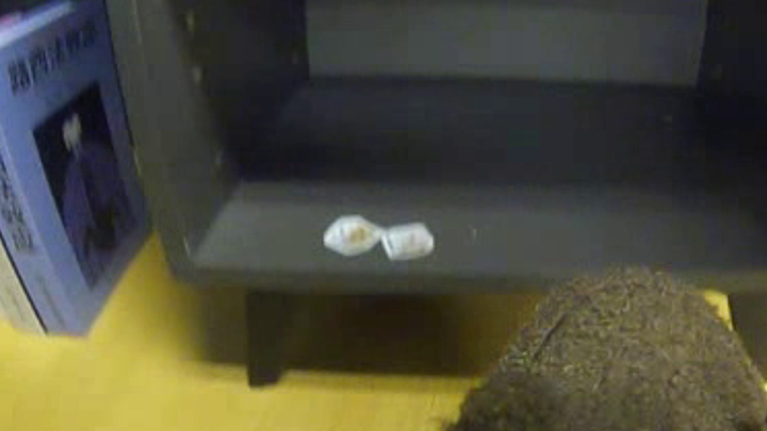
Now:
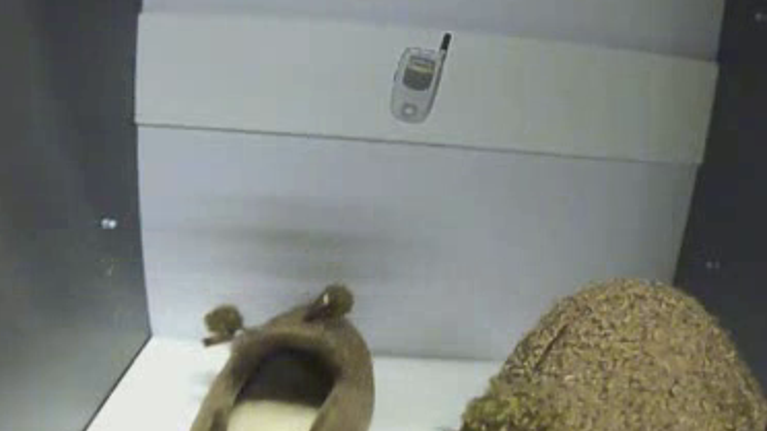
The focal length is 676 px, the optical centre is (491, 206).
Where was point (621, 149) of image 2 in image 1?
out of view
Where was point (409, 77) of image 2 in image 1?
out of view
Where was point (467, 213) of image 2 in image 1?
out of view
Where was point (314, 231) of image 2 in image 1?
out of view
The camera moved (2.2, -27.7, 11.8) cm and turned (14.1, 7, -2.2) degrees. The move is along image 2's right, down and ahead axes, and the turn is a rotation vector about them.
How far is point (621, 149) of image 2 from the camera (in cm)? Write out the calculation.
Same point in image 1: out of view, so can't triangulate
Estimated depth ≈ 40.0 cm
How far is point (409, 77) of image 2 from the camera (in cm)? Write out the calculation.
Same point in image 1: out of view, so can't triangulate
Estimated depth ≈ 37.7 cm
